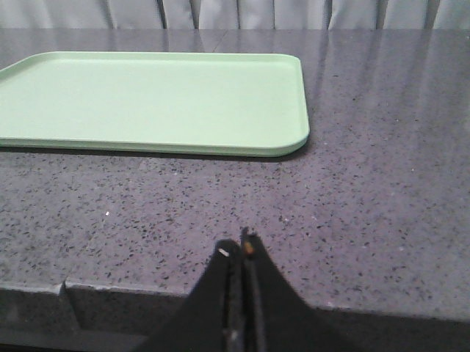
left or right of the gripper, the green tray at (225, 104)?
left
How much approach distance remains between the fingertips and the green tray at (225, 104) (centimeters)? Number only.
28.2
